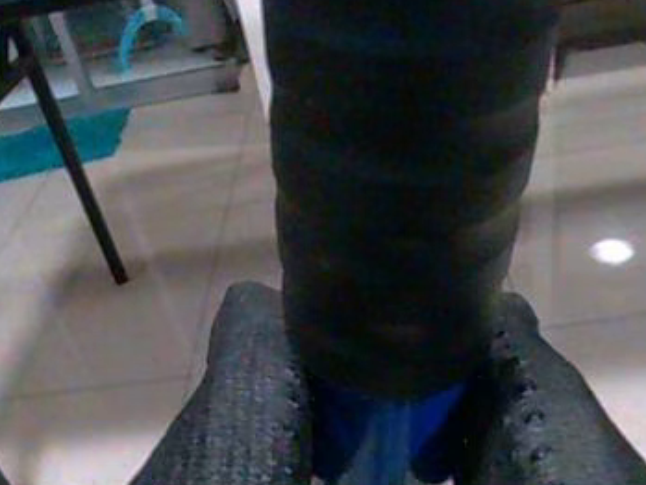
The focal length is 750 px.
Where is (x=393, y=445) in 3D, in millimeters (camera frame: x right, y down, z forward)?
(7, 21, 79)

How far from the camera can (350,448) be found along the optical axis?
0.263 ft

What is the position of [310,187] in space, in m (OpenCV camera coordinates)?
(-0.001, -0.004, 0.063)

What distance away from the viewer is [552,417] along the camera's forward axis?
7.0 cm

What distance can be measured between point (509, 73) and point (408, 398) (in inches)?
1.30

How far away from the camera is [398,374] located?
72 mm

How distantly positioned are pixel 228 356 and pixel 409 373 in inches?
0.71

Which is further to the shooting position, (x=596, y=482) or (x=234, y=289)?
(x=234, y=289)

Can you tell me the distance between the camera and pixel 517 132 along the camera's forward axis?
0.061 m

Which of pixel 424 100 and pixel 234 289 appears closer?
pixel 424 100

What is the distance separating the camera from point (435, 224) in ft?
0.203

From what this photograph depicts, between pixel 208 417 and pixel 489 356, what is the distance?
31mm

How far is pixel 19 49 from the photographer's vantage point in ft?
4.012

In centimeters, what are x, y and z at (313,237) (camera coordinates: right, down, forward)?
(-0.1, 0.0, 6.6)

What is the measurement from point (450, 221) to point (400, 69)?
0.013m

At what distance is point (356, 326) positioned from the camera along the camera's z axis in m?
0.069

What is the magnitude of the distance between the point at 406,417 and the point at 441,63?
3.6 centimetres

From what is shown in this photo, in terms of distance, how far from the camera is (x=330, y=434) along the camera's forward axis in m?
0.080

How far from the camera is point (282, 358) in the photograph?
0.243 feet
